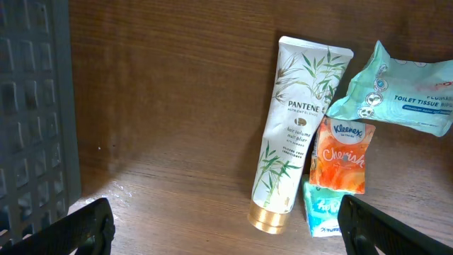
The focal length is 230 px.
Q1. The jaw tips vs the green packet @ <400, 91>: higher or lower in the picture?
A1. lower

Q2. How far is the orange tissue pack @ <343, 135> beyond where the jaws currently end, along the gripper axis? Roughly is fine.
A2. 6 inches

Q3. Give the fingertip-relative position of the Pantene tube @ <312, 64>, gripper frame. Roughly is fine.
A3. right by 3 inches, up by 1 inch and forward by 7 inches

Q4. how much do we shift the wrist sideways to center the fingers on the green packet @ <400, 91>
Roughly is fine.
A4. right by 6 inches

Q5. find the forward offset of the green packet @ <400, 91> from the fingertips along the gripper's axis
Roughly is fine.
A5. 5 inches

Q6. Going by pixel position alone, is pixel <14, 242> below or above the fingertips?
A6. below

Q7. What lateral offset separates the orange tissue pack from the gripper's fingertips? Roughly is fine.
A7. right by 5 inches

